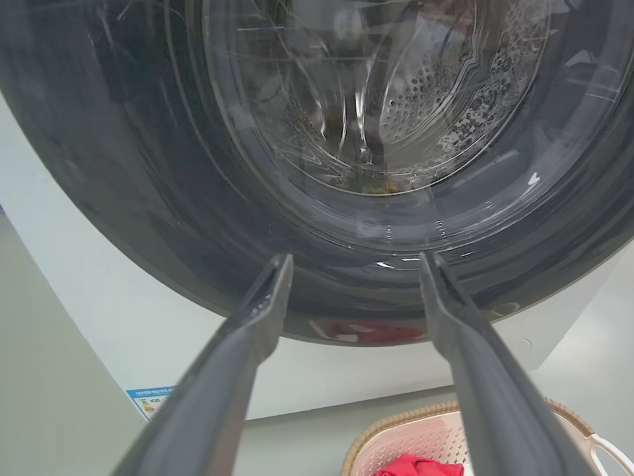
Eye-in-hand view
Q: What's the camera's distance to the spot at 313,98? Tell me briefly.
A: Its depth is about 25.7 cm.
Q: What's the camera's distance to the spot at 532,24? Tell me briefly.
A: Its depth is about 23.3 cm.
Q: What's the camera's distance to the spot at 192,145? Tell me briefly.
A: Its depth is about 22.4 cm.
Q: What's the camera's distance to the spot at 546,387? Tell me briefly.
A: Its depth is about 51.5 cm.
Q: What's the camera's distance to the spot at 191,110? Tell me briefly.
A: Its depth is about 21.5 cm.
